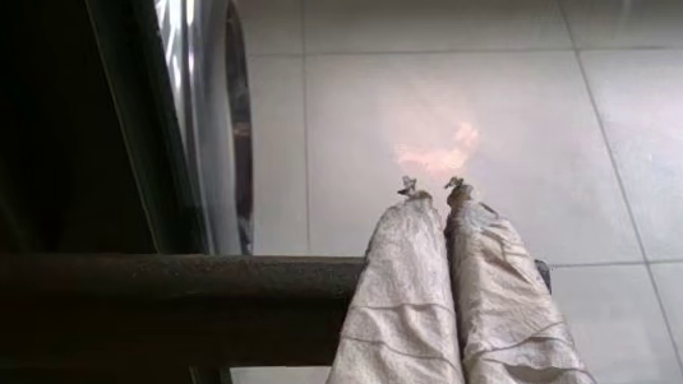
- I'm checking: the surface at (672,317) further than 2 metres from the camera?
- No.
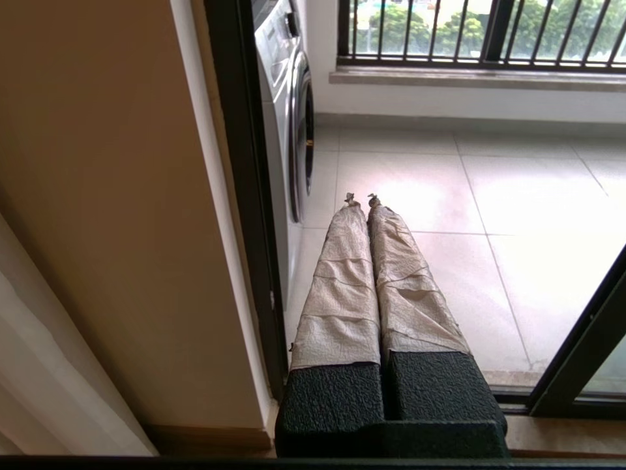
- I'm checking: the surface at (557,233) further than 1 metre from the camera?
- Yes.
